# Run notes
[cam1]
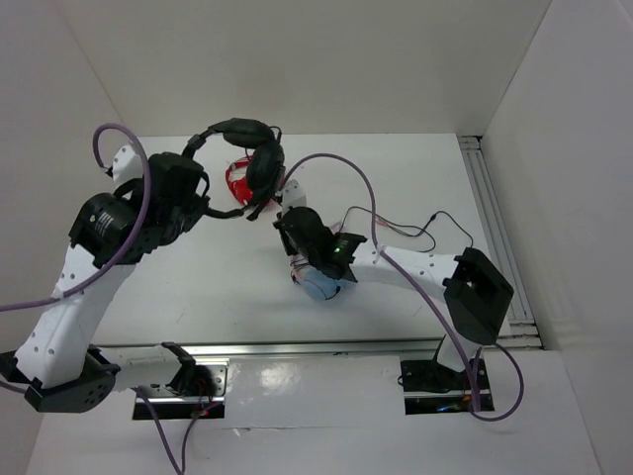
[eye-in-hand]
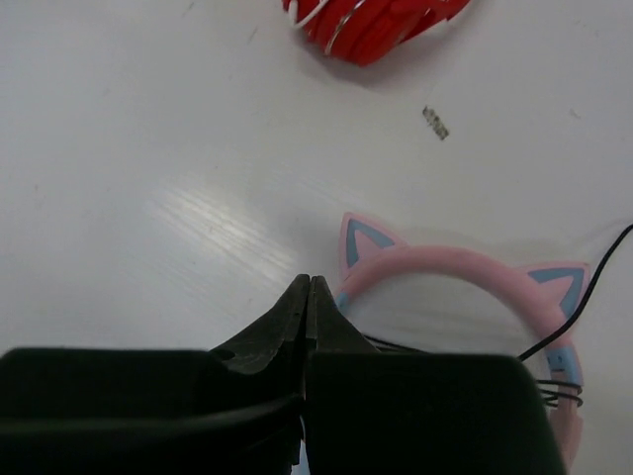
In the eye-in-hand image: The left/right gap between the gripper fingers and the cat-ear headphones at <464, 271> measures 10.5 cm to the right.
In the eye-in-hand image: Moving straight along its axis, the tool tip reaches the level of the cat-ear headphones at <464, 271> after 7.8 cm.
